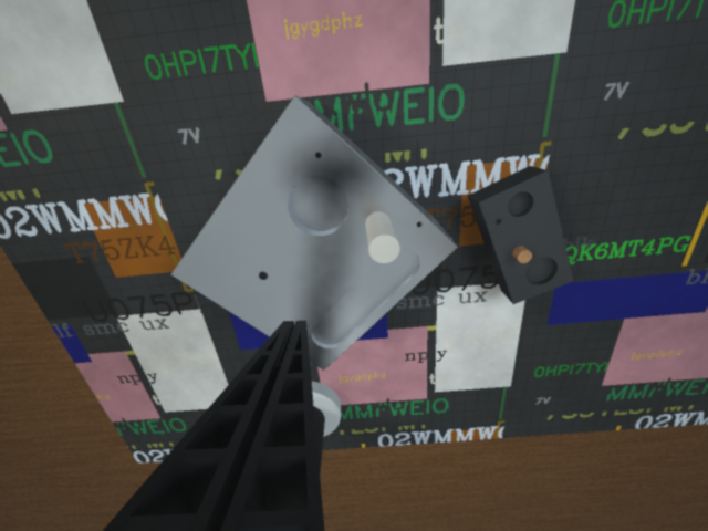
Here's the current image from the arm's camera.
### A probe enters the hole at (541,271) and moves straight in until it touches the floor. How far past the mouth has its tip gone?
6 mm

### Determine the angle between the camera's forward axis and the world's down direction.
25°

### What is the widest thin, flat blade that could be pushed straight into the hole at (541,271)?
30 mm

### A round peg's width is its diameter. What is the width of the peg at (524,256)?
13 mm

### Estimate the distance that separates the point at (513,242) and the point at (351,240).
158 mm

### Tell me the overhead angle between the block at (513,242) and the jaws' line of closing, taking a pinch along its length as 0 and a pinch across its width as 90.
63°

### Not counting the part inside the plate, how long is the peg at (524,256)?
10 mm

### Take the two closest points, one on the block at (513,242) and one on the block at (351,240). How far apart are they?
36 mm

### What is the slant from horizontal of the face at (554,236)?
0°

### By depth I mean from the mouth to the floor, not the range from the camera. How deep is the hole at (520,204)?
7 mm

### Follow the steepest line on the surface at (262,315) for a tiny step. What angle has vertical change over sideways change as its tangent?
0°

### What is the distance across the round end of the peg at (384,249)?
19 mm

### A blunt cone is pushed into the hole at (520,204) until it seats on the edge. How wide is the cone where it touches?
22 mm

